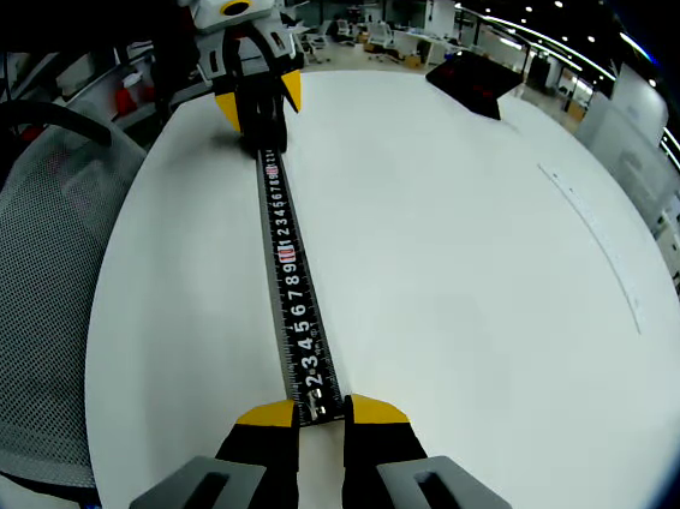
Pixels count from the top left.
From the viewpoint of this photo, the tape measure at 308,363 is 13 cm away.
